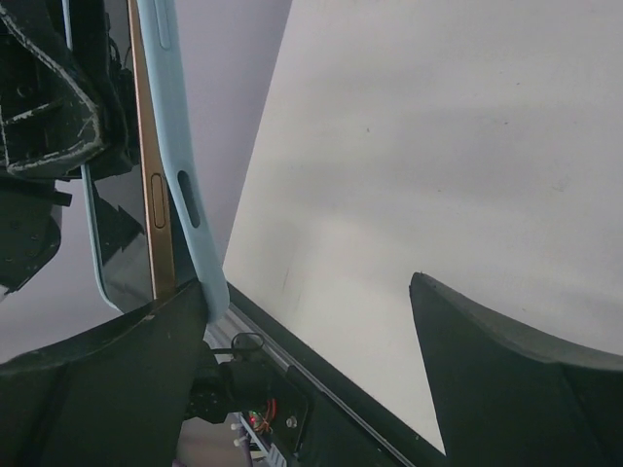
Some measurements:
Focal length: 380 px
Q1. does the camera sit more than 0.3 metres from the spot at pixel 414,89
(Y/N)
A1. Y

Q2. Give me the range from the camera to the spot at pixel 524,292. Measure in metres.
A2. approx. 0.277 metres

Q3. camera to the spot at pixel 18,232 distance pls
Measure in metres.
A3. approx. 0.259 metres

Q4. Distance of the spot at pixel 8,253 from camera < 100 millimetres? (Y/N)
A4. N

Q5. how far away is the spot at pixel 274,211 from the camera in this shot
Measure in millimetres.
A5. approx. 586 millimetres

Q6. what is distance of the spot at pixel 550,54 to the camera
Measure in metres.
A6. approx. 0.291 metres

